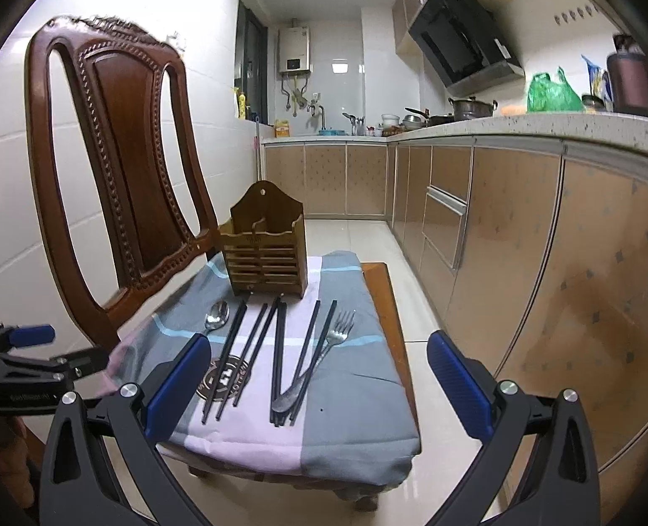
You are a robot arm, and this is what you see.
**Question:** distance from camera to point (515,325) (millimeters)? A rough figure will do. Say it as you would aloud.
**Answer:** four hundred seventy-five millimetres

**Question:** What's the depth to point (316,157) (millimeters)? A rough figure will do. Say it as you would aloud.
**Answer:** two thousand two hundred twenty-one millimetres

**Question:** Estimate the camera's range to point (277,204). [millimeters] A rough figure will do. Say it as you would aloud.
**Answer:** four hundred fifty millimetres

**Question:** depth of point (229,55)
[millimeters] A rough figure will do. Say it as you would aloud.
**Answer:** one thousand two hundred forty-two millimetres

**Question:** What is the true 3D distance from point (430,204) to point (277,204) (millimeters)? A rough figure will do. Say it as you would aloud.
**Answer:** eight hundred seventy-six millimetres

